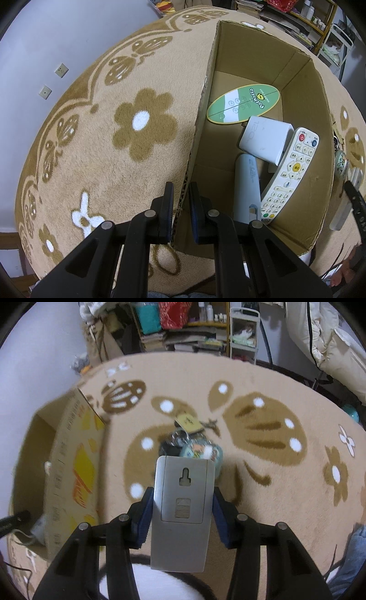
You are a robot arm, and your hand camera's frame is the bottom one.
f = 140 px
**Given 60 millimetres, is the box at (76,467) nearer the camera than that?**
No

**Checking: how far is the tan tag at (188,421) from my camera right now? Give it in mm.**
About 218 millimetres

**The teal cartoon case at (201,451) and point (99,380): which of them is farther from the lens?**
Point (99,380)

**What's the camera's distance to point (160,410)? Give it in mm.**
About 251 millimetres

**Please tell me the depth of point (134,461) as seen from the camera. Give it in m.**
About 0.213 metres

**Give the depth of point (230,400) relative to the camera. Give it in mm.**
About 242 millimetres

